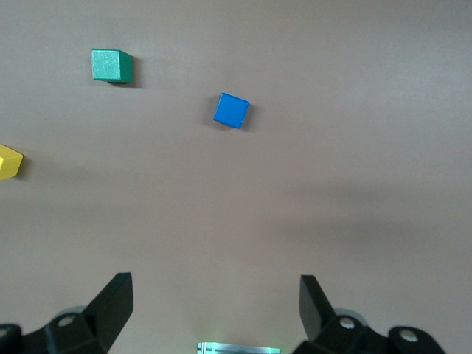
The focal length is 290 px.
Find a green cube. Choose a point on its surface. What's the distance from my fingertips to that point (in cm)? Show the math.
Where the fingertips would meet: at (219, 282), depth ≈ 16.4 cm
Green cube: at (110, 63), depth ≈ 47.6 cm
Ahead = object depth - fingertip depth = 47.6 - 16.4 = 31.2 cm
Right of the fingertips ≈ -20.2 cm
Down from the fingertips ≈ -25.3 cm
Straight-line distance = sqrt(ahead^2 + right^2 + down^2) = sqrt(31.2^2 + (-20.2)^2 + (-25.3)^2) = 45.0 cm
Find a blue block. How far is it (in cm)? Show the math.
Pixel: (231, 108)
Opposite edges: (226, 124), (235, 96)
Apparent size = sqrt((235 - 226)^2 + (124 - 96)^2) = 29 px
Actual size ≈ 5.0 cm
Depth = focal length * actual size / apparent size = 290 * 5.0 / 29 = 50.0 cm
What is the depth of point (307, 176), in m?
0.571
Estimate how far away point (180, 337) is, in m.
0.666
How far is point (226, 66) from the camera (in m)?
0.524
